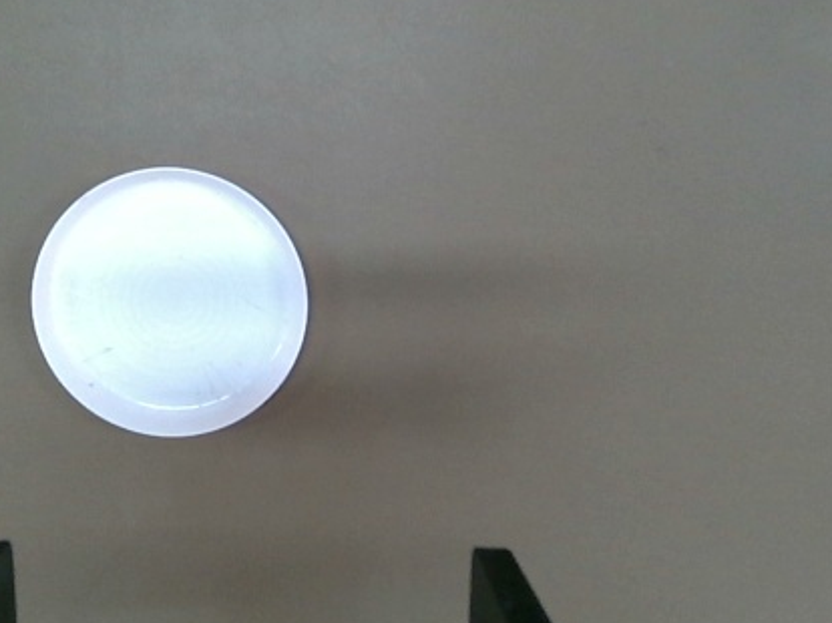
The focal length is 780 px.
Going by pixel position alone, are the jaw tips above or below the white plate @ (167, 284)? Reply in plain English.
In the image, the jaw tips are below the white plate @ (167, 284).
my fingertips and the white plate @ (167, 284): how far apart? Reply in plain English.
I estimate 38.7 centimeters.
